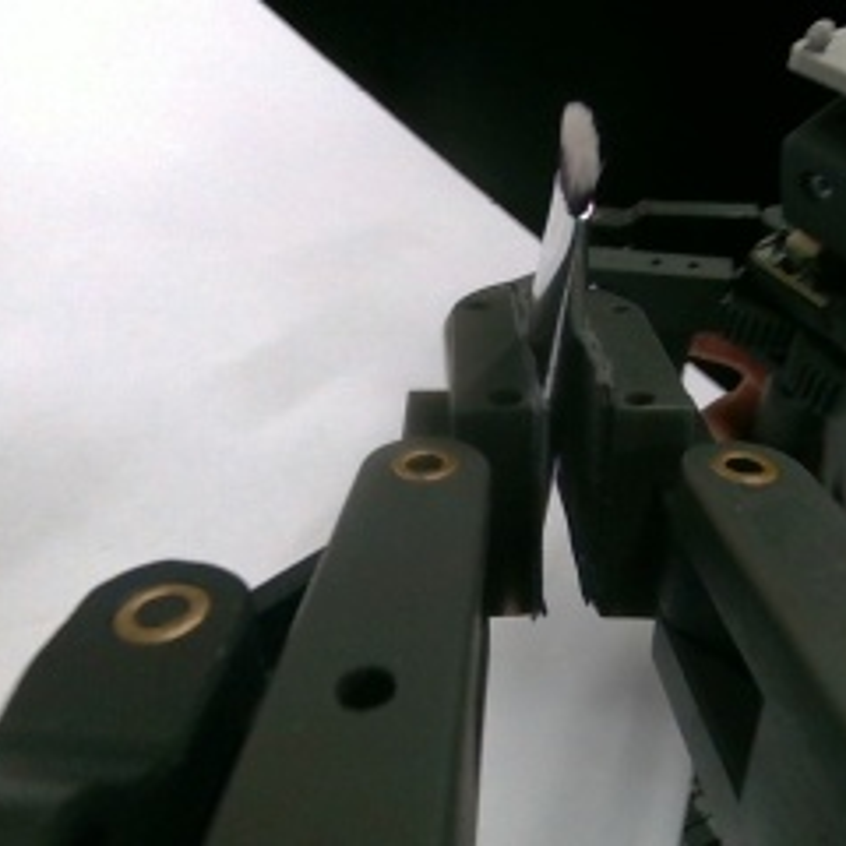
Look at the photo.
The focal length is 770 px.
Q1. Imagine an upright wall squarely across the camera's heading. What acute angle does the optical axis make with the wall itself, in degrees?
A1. 53°

